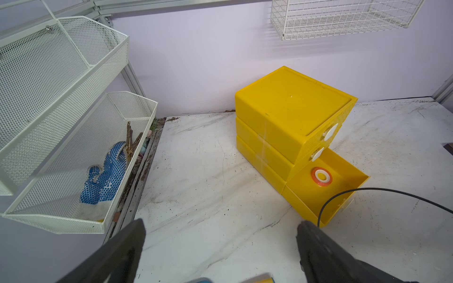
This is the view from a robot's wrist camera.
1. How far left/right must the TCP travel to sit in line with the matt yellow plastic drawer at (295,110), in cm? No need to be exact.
About 16 cm right, I think.
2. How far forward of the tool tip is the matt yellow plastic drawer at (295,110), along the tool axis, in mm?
271 mm.
